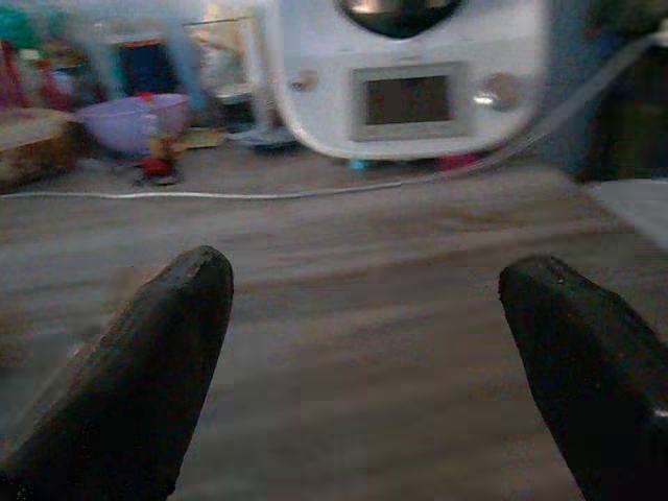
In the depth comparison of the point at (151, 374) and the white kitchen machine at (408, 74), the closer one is the point at (151, 374).
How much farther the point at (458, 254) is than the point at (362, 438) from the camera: 11.8 cm.
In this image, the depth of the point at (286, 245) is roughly 32.2 cm.
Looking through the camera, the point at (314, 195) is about 40.2 cm away.
